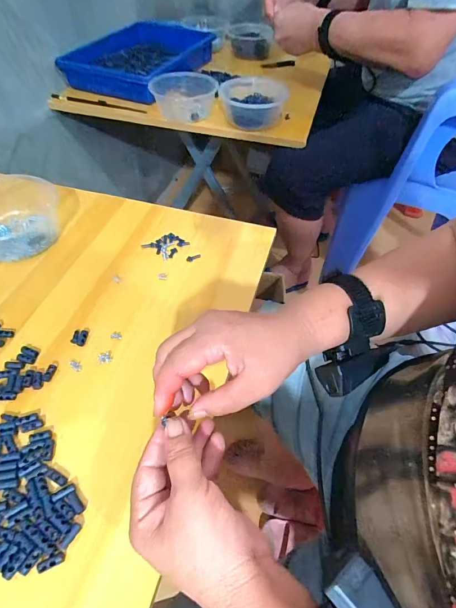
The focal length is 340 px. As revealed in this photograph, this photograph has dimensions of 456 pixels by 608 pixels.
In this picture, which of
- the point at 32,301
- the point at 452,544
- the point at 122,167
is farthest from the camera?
the point at 122,167

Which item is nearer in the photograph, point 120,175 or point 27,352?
point 27,352

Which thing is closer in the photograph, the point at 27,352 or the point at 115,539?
the point at 115,539

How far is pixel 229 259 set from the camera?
471 millimetres

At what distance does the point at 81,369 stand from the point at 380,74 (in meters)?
0.664

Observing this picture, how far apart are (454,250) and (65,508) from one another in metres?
0.389

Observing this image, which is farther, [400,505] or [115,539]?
[115,539]

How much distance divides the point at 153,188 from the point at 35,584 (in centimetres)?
115.3

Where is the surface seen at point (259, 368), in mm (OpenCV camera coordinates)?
(23, 47, 239)

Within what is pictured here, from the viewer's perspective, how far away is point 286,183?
824mm

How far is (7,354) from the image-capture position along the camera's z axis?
1.204ft

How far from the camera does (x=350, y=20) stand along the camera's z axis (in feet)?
1.775

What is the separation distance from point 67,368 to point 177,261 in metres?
0.191

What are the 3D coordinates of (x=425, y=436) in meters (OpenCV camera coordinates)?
(0.131, 0.088, 0.213)

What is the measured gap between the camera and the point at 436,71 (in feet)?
1.875

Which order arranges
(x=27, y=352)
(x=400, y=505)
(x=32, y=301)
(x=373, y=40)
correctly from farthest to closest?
1. (x=373, y=40)
2. (x=32, y=301)
3. (x=27, y=352)
4. (x=400, y=505)

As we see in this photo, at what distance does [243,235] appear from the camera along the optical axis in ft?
1.643

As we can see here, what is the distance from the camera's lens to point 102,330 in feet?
1.287

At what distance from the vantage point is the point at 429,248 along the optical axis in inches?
11.44

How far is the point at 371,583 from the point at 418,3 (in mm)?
744

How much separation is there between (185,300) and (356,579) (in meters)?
0.316

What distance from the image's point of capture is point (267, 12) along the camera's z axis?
0.687m

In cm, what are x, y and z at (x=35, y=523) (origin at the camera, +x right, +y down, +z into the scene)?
(-15.4, 17.7, 27.0)
